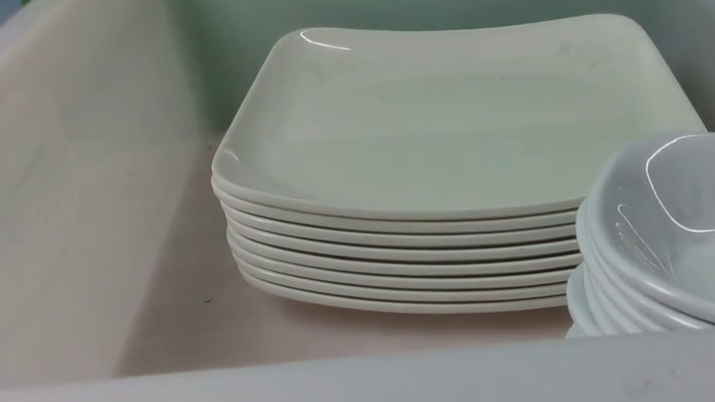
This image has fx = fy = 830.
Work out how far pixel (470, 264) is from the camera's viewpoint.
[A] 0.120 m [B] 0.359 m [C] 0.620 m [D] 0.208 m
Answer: [B]
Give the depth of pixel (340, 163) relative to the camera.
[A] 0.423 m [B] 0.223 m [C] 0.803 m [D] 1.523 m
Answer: [A]
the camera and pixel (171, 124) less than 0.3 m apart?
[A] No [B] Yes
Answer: [A]
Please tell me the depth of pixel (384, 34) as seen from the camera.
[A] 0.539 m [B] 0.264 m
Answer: [A]
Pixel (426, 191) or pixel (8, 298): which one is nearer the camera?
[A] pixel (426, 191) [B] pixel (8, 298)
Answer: [B]
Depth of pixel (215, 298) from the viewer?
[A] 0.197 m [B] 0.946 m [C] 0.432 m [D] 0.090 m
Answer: [C]
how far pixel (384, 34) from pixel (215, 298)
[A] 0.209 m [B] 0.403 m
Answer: [A]
